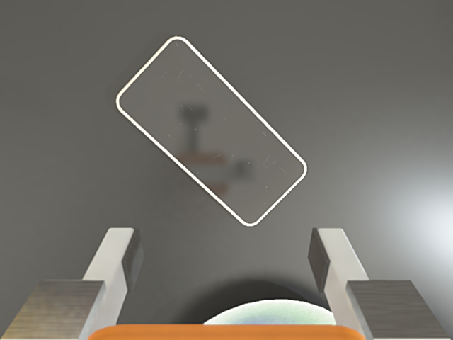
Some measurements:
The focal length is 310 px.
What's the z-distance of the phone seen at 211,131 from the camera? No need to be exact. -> About 23 cm
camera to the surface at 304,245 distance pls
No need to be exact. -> About 27 cm
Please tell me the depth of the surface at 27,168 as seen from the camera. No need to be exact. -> About 23 cm
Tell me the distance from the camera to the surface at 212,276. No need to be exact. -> About 26 cm
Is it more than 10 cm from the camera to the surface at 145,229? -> Yes
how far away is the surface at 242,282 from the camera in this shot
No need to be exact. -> About 27 cm
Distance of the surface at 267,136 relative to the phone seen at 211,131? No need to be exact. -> About 4 cm
